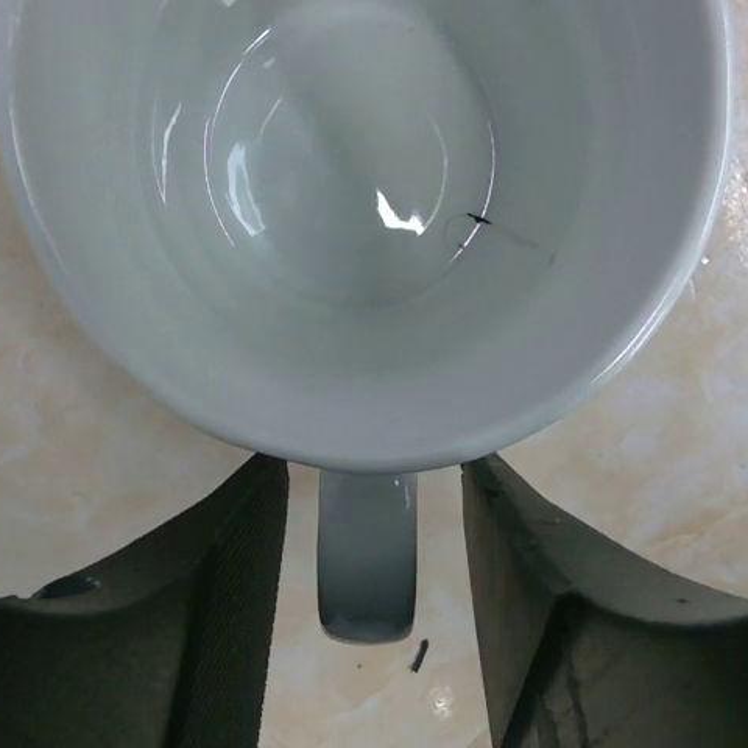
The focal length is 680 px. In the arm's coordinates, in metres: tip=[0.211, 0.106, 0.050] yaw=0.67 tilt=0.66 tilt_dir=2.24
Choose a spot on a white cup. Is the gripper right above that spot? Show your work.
White cup: at (366, 198)
Spot straight below the gripper: (375, 461)
Error right in the picture ≈ -0.002 m
Error up in the picture ≈ 0.058 m
Picture right, in the arm's axes = (cos(yaw), sin(yaw)) = (cos(0.67), sin(0.67)) = (0.784, 0.621)
Picture up, in the arm's axes = (-sin(yaw), cos(yaw)) = (-0.621, 0.784)
Move = error right * picture right + error up * picture up = -0.002 * (0.784, 0.621) + 0.058 * (-0.621, 0.784) = (-0.038, 0.044) m
Target = tip + move = (0.211, 0.106) + (-0.038, 0.044) = (0.173, 0.150) m
Length of the move = sqrt((-0.038)^2 + 0.044^2) = 0.058 m
Lined up (within 0.02 m)? 0.058 >= 0.02, so no
